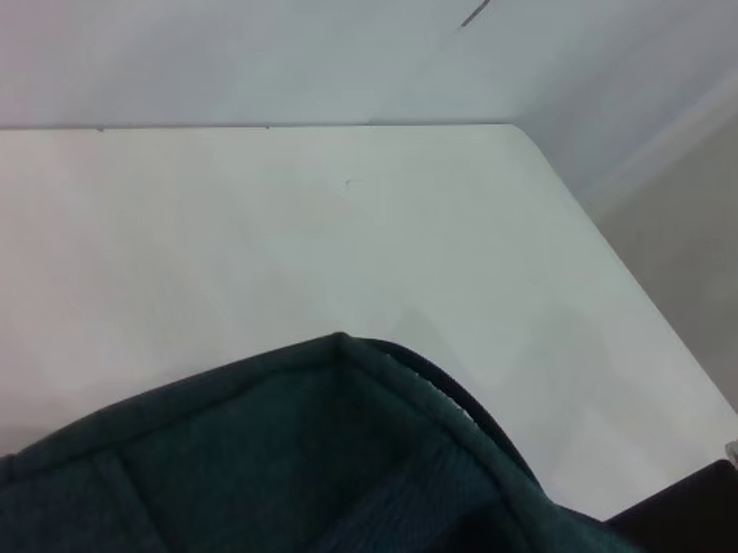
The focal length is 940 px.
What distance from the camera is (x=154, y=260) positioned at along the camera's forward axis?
465 mm

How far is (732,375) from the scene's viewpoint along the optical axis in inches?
57.48

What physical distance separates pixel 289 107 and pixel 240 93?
0.057 meters

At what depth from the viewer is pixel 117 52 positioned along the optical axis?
0.441m

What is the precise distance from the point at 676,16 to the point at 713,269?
68.0 centimetres

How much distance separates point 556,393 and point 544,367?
2.1 centimetres

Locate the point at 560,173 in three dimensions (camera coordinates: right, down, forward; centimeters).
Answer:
(23.1, -12.5, 113.9)

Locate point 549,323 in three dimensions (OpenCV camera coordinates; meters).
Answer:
(0.133, 0.035, 0.698)

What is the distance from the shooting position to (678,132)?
50.68 inches

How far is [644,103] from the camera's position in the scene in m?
1.061

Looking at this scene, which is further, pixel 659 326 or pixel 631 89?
pixel 631 89

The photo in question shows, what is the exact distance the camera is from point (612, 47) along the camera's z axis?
83.5cm

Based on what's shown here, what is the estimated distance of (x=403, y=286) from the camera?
0.598m

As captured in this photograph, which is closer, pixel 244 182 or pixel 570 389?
pixel 244 182

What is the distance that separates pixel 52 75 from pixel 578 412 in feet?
1.343

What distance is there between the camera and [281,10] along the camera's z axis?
0.487 meters

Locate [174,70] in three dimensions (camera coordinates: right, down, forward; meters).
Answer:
(-0.098, -0.105, 0.482)

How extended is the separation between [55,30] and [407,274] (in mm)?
279

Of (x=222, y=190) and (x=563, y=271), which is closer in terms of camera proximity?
(x=222, y=190)

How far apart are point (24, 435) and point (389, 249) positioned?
29.4 centimetres

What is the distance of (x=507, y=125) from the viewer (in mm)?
864

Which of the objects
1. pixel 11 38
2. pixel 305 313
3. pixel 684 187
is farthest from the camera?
pixel 684 187

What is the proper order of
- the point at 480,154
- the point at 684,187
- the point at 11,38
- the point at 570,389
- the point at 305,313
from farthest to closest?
the point at 684,187 → the point at 480,154 → the point at 570,389 → the point at 305,313 → the point at 11,38
